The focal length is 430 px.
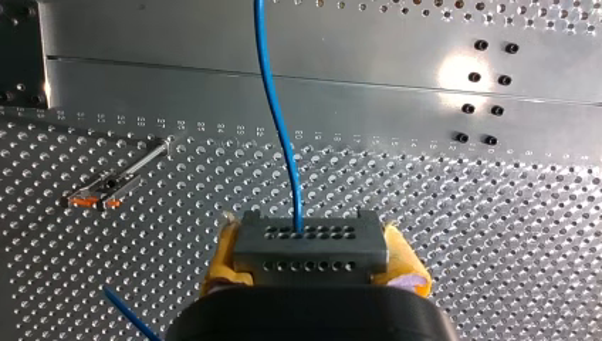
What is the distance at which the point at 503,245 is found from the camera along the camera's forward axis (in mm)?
481

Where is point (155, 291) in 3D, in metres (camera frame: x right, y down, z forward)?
(-0.170, 0.126, 0.495)

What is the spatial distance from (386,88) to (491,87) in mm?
104

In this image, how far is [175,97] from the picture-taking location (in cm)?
42.6

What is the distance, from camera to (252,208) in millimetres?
463

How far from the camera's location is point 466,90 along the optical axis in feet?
1.396

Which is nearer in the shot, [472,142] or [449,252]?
[472,142]

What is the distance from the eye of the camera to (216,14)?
402mm

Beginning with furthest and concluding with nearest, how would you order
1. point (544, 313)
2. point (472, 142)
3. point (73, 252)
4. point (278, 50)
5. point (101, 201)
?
point (544, 313), point (73, 252), point (472, 142), point (278, 50), point (101, 201)

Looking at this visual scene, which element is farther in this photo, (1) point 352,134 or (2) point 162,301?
(2) point 162,301

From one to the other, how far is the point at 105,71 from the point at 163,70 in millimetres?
56

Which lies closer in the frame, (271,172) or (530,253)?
(271,172)

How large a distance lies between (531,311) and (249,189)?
14.25 inches

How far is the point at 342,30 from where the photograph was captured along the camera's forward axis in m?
0.407

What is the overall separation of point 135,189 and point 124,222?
0.041m

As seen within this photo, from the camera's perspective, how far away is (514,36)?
16.14 inches

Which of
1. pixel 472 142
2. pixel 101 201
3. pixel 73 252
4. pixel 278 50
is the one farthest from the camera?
pixel 73 252

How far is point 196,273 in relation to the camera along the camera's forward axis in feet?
1.597

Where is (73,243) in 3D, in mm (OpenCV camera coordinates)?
(-255, 68, 477)

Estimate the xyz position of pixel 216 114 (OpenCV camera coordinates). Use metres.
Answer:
(-0.087, -0.069, 0.431)

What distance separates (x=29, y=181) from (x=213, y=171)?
0.194 m

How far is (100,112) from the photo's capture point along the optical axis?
430 millimetres

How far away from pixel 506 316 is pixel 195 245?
14.66 inches
